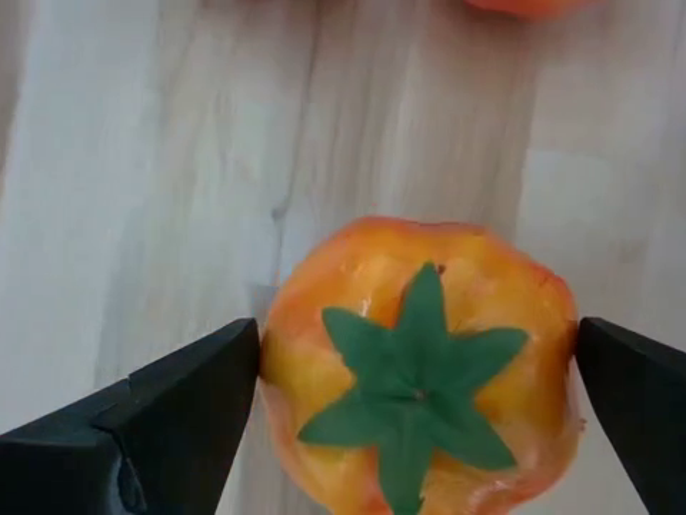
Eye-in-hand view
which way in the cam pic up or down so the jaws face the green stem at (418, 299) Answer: up
